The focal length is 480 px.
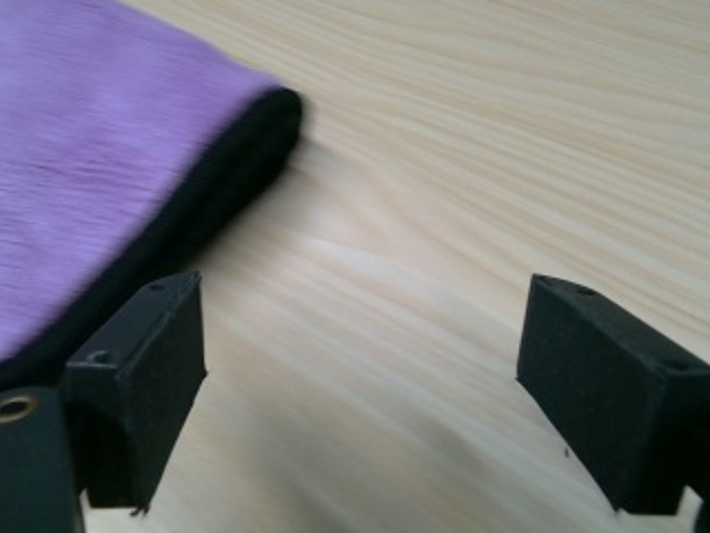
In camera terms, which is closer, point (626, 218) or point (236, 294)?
point (236, 294)

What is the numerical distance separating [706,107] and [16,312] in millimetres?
256

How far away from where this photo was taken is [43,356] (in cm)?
10.6

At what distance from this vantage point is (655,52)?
225 millimetres

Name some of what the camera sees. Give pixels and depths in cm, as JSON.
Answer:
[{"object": "cloth", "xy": [12, 189], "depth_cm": 14.8}]

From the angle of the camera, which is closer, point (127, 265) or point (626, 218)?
point (127, 265)

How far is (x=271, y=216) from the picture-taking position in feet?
0.535

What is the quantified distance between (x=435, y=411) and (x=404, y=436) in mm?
11

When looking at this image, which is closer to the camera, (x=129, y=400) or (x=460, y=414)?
(x=129, y=400)

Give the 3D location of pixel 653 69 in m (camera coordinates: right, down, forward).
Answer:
(0.128, -0.085, 0.218)

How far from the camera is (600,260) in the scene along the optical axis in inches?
6.23

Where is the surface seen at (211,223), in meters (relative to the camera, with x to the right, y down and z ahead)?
(-0.044, -0.013, 0.145)

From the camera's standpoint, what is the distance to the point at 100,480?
64 mm

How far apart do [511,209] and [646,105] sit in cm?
8.6

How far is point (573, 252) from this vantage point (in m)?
0.160

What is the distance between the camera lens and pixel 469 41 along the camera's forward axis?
8.95 inches

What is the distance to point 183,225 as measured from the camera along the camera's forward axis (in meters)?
0.133

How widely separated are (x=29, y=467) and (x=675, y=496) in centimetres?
8.5
